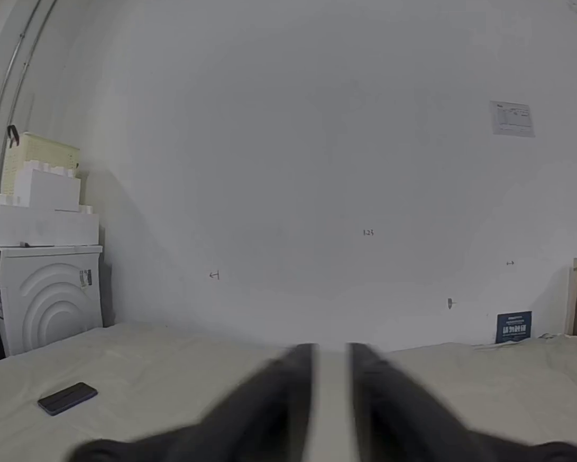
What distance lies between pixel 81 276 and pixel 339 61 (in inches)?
59.95

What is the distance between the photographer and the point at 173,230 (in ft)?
4.411

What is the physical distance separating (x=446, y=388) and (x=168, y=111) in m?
1.624

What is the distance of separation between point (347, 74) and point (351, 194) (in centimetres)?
54.2

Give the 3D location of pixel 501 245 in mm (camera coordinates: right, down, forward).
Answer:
(874, 73, 1026)

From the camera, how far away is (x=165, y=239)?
1.354 metres

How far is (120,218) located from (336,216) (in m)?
1.098

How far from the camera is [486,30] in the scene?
1.034 meters

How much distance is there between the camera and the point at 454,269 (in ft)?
3.515

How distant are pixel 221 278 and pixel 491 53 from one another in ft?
5.412

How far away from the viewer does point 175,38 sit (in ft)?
4.558

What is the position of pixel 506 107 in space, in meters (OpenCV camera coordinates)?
(0.964, -0.556, 1.022)

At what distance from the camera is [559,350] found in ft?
2.368

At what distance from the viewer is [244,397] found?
74mm

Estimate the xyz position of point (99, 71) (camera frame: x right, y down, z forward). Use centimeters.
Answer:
(-125.8, -98.1, 152.0)

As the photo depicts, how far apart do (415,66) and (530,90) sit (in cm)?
59.4

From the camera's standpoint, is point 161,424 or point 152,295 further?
point 152,295

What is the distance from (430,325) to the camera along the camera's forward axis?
1.082 metres

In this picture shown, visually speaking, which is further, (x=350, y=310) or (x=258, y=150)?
(x=258, y=150)

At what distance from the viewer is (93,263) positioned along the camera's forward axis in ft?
4.139

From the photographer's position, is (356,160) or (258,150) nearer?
(356,160)
